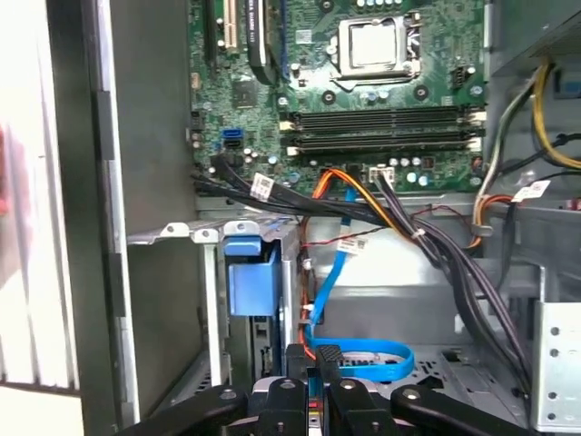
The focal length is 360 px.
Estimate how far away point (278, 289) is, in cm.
18.8
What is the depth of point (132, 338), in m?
0.178
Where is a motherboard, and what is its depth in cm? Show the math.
Position in the image: (368, 88)
Edges: (192, 97), (485, 97)
Apparent span = 485 − 192 = 293 px
Actual span ≈ 24.5 cm
Depth = focal length × actual span / apparent span = 360 × 24.5 / 293 = 30.1 cm
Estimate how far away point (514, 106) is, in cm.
27.9
